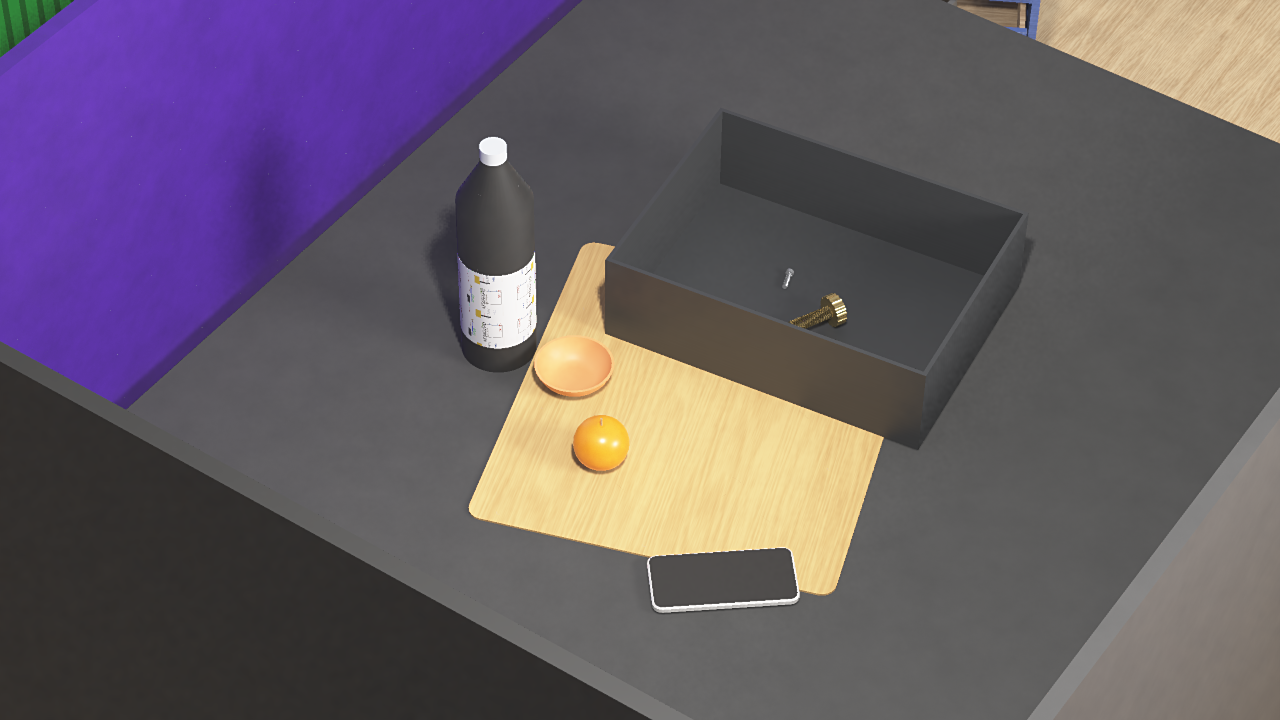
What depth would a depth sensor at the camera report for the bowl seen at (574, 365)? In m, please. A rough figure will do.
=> roughly 3.6 metres
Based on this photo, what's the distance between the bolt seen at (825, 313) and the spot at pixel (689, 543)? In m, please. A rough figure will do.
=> roughly 0.4 metres
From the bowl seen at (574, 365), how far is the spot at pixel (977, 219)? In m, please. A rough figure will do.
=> roughly 0.5 metres
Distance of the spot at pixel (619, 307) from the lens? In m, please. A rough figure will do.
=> roughly 3.6 metres
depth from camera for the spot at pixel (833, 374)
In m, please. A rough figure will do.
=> roughly 3.5 metres
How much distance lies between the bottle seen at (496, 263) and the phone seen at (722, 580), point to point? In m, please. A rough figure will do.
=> roughly 0.4 metres
